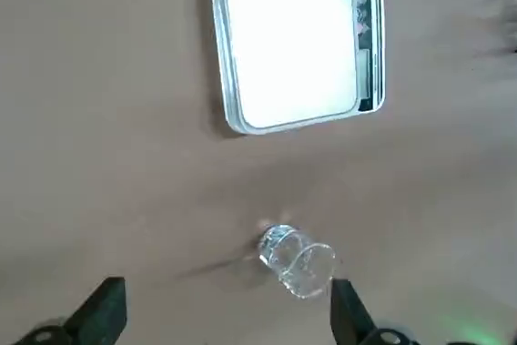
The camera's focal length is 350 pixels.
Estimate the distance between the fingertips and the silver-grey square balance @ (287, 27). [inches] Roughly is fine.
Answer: Around 10 inches.
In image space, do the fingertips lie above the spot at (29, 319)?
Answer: Yes.
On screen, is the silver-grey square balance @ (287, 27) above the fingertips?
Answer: Yes.
